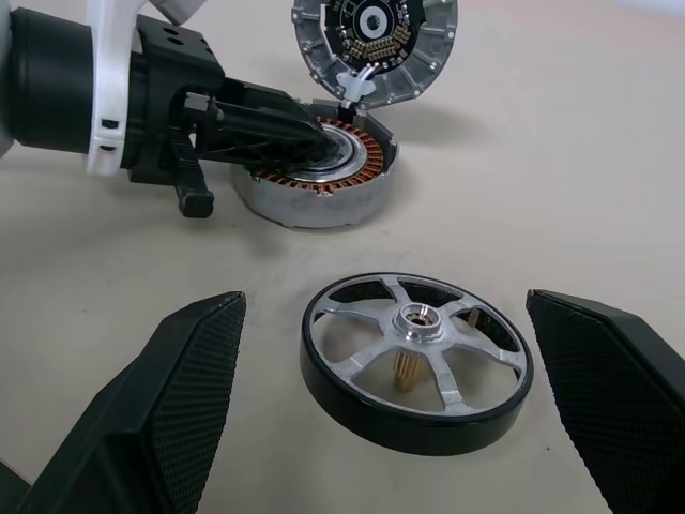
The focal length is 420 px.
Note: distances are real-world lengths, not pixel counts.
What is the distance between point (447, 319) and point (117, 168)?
14.7cm

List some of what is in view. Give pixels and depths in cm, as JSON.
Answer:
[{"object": "lid", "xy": [374, 48], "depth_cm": 24.0}, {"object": "spoked rotor", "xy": [415, 360], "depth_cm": 15.8}]

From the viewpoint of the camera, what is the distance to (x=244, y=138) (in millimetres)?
191

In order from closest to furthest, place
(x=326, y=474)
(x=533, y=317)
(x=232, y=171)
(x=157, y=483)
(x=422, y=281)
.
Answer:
(x=157, y=483)
(x=533, y=317)
(x=326, y=474)
(x=422, y=281)
(x=232, y=171)

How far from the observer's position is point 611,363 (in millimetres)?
71

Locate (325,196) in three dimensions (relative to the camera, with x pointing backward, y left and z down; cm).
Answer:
(-20.4, 0.6, -3.0)

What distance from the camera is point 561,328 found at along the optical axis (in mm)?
87

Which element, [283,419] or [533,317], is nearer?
[533,317]

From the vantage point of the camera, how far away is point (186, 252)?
204 mm

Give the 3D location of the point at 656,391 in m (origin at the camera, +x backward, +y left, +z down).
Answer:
(-0.062, -0.047, 0.019)

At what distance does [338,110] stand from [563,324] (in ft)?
0.69

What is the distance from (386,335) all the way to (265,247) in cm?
8.7

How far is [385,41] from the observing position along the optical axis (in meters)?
0.24

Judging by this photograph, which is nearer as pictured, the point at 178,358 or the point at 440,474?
the point at 178,358

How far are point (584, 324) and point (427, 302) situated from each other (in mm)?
103

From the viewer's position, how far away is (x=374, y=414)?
0.13 metres

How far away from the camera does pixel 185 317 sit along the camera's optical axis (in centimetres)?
7.9

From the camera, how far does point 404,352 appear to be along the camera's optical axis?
0.15 meters
